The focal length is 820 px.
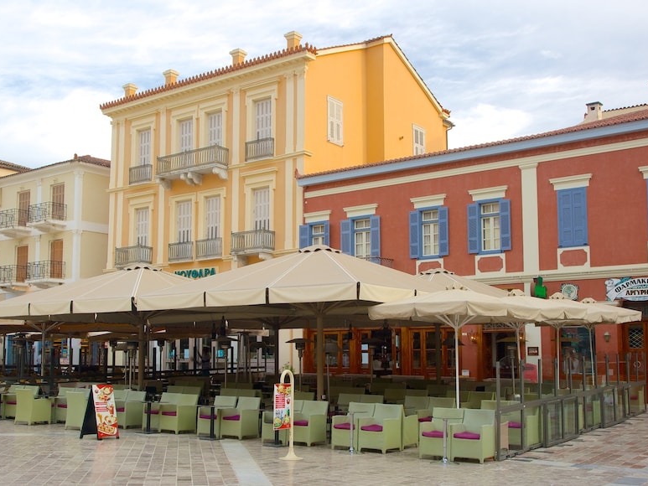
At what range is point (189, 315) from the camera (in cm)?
1806

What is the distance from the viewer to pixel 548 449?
12.9m

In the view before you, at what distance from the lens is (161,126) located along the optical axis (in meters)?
32.9

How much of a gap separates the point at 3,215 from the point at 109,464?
30.9 m

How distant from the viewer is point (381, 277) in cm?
1349

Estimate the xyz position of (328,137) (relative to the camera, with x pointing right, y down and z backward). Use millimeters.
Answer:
(151, -3830, -29594)

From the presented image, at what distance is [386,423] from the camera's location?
12322 millimetres

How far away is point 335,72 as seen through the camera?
99.0 ft

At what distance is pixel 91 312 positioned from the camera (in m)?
15.2

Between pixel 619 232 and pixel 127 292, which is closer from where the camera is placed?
pixel 127 292

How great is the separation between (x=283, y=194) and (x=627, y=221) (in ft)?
39.3

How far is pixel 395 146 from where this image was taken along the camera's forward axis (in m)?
31.4

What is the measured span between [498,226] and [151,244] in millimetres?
15009

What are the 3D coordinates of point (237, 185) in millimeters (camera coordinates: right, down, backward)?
(-3168, -2107, -30058)

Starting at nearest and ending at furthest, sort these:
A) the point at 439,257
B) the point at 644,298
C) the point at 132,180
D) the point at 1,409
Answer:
1. the point at 1,409
2. the point at 644,298
3. the point at 439,257
4. the point at 132,180

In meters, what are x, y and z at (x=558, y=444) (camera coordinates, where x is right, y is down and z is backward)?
(3.85, 3.31, -13.45)

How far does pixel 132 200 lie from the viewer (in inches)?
1314

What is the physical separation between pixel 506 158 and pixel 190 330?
10208mm

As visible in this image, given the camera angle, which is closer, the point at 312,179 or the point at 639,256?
the point at 639,256

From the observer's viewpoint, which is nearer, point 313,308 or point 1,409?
point 313,308

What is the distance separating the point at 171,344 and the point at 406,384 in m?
17.6

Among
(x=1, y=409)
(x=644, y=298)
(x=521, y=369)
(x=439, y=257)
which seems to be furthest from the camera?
(x=439, y=257)

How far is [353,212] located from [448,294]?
552 inches
